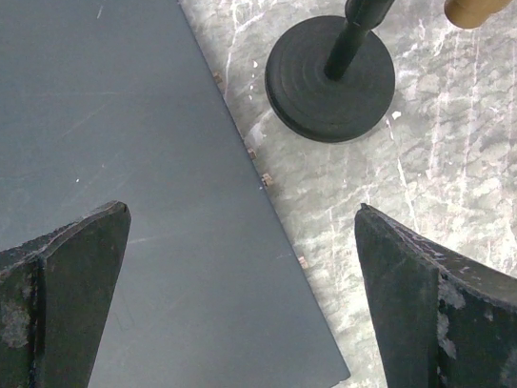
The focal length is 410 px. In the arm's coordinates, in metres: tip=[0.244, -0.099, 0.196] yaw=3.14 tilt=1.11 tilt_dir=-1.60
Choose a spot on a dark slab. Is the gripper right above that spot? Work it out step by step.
Dark slab: at (40, 111)
Spot straight below the gripper: (238, 231)
Offset right in the image ~ -0.147 m
Offset up in the image ~ 0.085 m
Image right, in the arm's axes = (cos(yaw), sin(yaw)) = (cos(3.14), sin(3.14)) = (-1.000, 0.002)
Image up, in the arm's axes = (-sin(yaw), cos(yaw)) = (-0.002, -1.000)
Move = offset right * image right + offset up * image up = -0.147 * (-1.000, 0.002) + 0.085 * (-0.002, -1.000) = (0.147, -0.085) m
Target = tip + move = (0.244, -0.099) + (0.147, -0.085) = (0.391, -0.184) m
Length of the move = sqrt(0.147**2 + (-0.085)**2) = 0.170 m
Lined up (within 0.02 m)? 0.170 >= 0.02, so no
